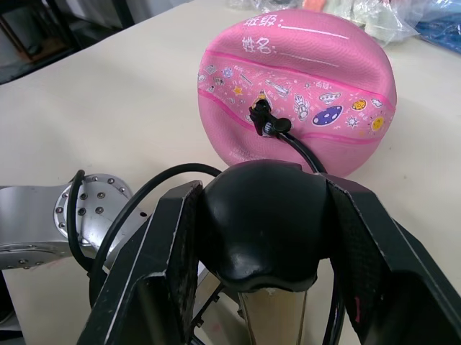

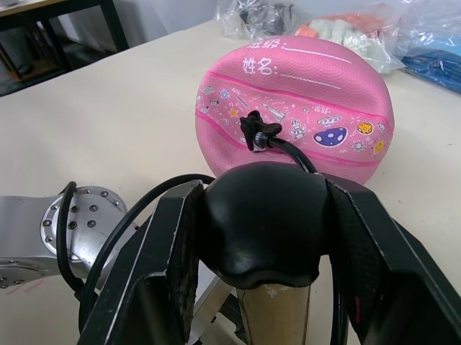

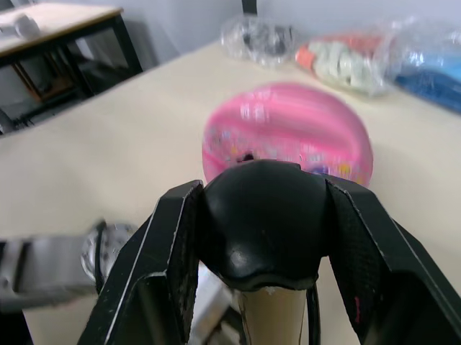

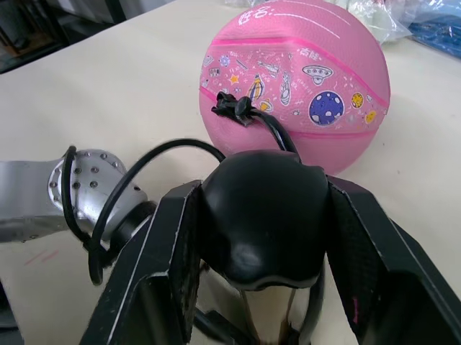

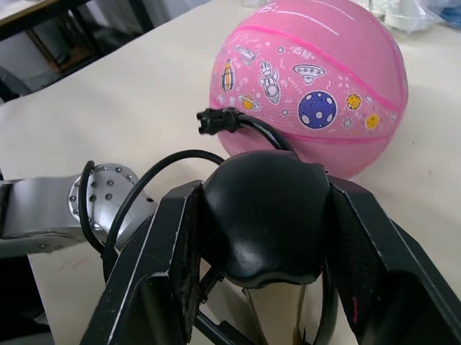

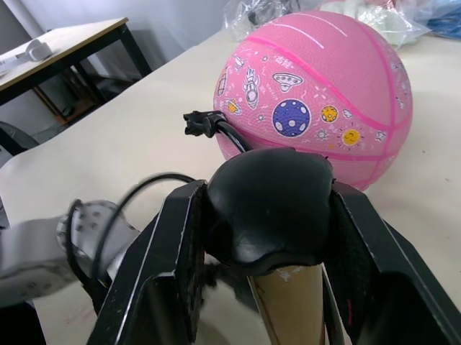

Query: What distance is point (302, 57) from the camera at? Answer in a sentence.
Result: The camera is 204 millimetres from point (302, 57).
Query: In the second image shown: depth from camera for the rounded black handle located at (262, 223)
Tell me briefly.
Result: Somewhere near 73 millimetres.
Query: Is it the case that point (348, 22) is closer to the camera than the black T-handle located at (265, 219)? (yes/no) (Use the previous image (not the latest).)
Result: No.
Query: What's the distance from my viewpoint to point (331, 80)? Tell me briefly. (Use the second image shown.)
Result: 219 millimetres from the camera.
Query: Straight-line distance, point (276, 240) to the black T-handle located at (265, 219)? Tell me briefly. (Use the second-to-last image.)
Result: Close to 6 millimetres.
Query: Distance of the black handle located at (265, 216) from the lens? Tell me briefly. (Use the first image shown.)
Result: Estimated at 75 millimetres.
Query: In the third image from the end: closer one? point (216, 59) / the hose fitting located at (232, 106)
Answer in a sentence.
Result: The hose fitting located at (232, 106) is closer.
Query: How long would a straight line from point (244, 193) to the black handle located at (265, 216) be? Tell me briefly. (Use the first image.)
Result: About 9 millimetres.
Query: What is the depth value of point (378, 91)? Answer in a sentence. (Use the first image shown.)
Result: The camera is 225 millimetres from point (378, 91).
